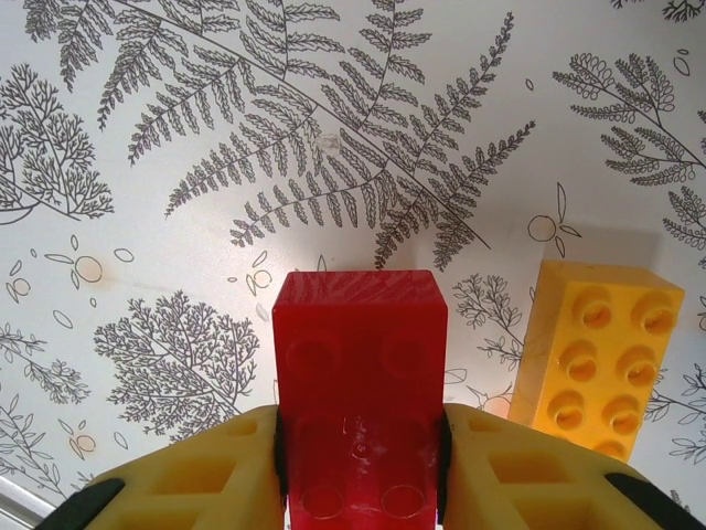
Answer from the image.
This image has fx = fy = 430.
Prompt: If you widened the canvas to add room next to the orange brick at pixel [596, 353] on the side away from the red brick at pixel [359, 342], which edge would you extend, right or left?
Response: right

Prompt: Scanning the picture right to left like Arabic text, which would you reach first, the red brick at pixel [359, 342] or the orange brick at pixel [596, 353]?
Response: the orange brick

